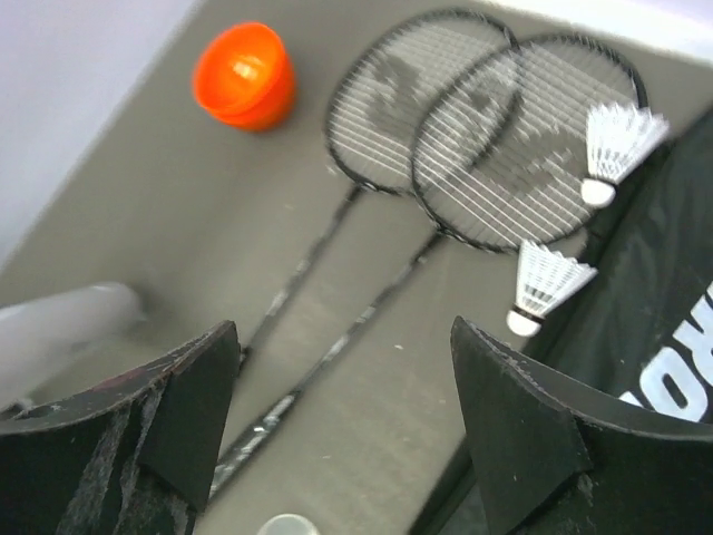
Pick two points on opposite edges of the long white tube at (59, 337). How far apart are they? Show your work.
Real size ≈ 6.6 cm
Endpoints: (35, 299), (74, 360)
Apparent size = sqrt((74 - 35)^2 + (360 - 299)^2) = 72 px
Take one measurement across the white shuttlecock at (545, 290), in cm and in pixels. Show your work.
Real size ≈ 7.6 cm
Endpoints: (526, 336), (561, 254)
Apparent size = sqrt((561 - 526)^2 + (336 - 254)^2) = 89 px
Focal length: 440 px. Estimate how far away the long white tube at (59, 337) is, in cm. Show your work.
Distance = focal length * real size / apparent size = 440 * 6.6 / 72 = 40.3 cm
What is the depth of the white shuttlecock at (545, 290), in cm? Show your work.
Distance = focal length * real size / apparent size = 440 * 7.6 / 89 = 37.6 cm
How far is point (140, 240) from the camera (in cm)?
55.6
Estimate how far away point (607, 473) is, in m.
0.061
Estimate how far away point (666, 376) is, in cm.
32.1
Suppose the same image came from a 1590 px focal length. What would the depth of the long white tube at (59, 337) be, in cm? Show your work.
Distance = focal length * real size / apparent size = 1590 * 6.6 / 72 = 145.8 cm
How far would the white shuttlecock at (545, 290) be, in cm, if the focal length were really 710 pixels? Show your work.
Distance = focal length * real size / apparent size = 710 * 7.6 / 89 = 60.6 cm
